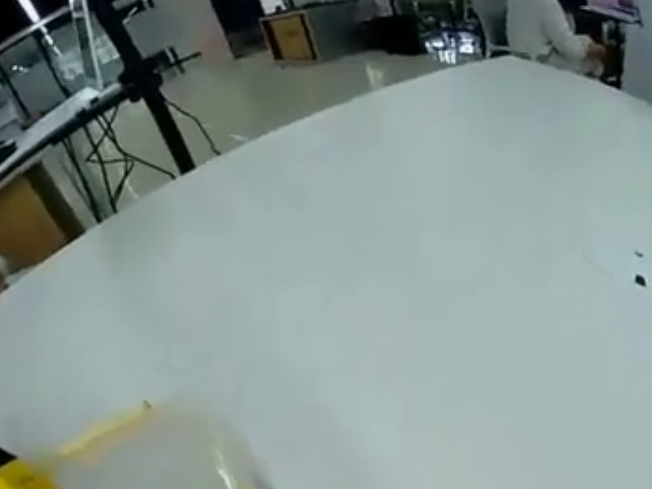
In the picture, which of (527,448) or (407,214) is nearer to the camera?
(527,448)

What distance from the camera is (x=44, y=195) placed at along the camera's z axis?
4.776ft

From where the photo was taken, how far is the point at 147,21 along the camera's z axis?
456.8cm

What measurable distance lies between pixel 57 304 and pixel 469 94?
0.64 metres

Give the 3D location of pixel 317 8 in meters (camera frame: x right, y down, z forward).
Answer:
(0.069, -2.643, 3.832)

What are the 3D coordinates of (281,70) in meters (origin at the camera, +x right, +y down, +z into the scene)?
(-0.388, -1.974, 4.114)

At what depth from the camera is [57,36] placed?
3.86 metres

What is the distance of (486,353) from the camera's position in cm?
21.6

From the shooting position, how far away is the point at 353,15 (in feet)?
13.45

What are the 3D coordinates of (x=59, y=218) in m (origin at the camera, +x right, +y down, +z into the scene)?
(-1.214, -0.176, 1.529)

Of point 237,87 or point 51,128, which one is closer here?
point 51,128

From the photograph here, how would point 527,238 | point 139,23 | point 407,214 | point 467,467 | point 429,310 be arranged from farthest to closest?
point 139,23, point 407,214, point 527,238, point 429,310, point 467,467

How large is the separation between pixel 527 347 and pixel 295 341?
0.15 metres

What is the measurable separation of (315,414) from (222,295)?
0.441 feet

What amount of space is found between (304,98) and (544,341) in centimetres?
304.9

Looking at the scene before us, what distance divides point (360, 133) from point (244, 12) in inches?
224.82

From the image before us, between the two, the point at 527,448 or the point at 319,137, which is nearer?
the point at 527,448

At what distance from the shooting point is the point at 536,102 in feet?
1.72

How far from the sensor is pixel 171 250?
370 millimetres

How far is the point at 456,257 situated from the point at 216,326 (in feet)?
0.61

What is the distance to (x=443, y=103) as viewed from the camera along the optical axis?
0.55m

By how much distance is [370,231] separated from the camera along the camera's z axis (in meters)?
0.33

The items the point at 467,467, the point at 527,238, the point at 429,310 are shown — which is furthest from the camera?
the point at 527,238
